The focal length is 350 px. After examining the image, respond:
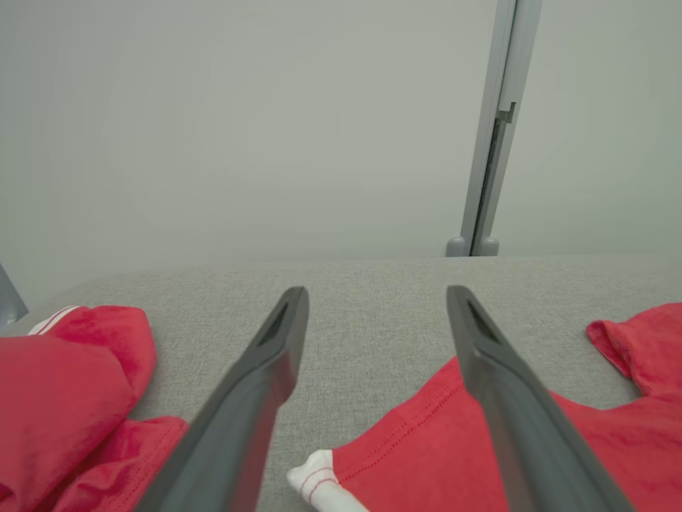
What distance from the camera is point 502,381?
0.068 metres

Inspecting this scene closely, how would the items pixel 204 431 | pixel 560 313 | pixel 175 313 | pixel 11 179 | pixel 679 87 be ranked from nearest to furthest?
1. pixel 204 431
2. pixel 560 313
3. pixel 175 313
4. pixel 679 87
5. pixel 11 179

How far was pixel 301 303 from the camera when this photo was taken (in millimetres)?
100

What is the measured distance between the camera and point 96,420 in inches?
7.26

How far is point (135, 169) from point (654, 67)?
94.1 cm

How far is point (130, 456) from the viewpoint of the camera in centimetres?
18.5

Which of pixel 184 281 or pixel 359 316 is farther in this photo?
pixel 184 281

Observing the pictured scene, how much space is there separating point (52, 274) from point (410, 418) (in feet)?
2.848

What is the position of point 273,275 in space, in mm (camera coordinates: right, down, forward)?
(-71, 21, 381)

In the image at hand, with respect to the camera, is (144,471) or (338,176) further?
(338,176)

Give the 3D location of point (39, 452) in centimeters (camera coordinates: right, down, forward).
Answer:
(-13.2, 8.6, 15.9)

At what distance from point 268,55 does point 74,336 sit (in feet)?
1.613

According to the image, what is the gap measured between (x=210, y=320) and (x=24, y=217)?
2.141ft

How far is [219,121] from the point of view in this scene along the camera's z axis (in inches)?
24.79

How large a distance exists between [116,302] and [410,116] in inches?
20.20

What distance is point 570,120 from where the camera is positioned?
599mm

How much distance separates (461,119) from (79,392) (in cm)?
63.2

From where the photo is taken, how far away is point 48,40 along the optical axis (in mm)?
573

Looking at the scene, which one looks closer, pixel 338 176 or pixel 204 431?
pixel 204 431

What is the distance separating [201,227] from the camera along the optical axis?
0.725 meters

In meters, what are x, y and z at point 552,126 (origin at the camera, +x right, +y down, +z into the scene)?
(0.388, -0.241, 0.606)

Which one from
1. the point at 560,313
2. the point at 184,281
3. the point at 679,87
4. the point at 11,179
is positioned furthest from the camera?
the point at 11,179

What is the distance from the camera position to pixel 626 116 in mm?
588
